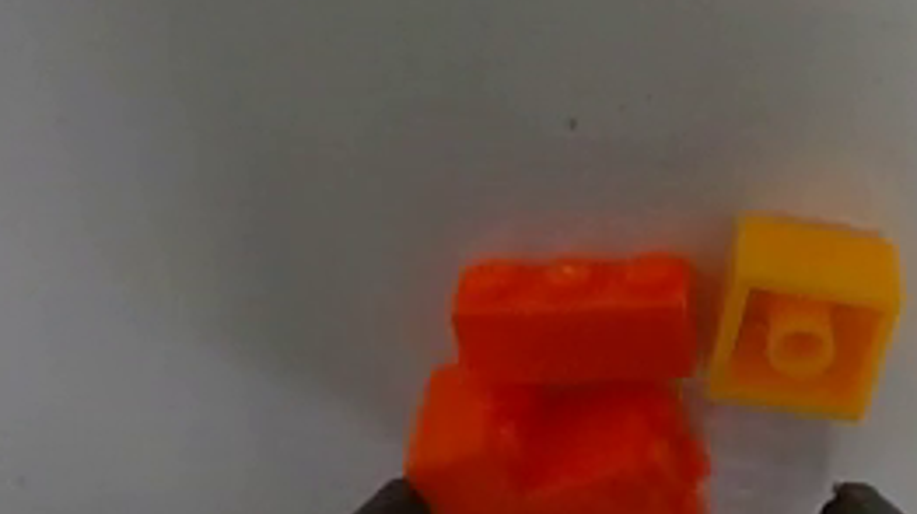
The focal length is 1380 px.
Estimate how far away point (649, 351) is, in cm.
13.6
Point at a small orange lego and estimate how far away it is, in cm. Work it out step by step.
Pixel: (810, 309)
Endpoints: (790, 412), (825, 227)
Size in the image = √((825 − 790)² + (412 − 227)²) = 188 px
Real size ≈ 1.9 cm
Distance = focal length × real size ÷ size in the image = 1380 × 1.9 ÷ 188 = 13.9 cm
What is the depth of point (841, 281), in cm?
13.0
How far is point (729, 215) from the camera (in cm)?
13.6
